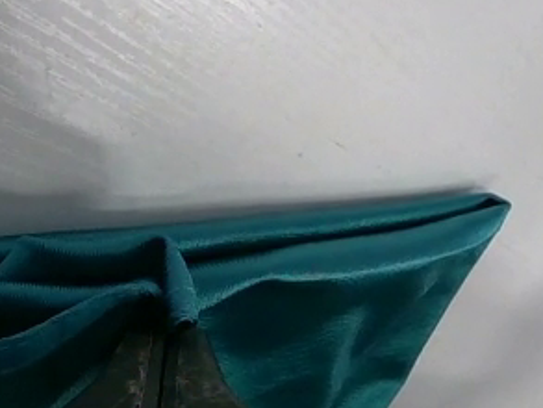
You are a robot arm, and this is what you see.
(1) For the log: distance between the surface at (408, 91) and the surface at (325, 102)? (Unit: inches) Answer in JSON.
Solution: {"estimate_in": 1.0}
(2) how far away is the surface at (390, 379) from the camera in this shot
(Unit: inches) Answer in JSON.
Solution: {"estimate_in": 9.7}
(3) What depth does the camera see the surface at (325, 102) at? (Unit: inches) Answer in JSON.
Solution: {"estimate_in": 6.7}
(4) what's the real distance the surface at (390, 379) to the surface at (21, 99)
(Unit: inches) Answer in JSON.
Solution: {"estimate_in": 6.6}
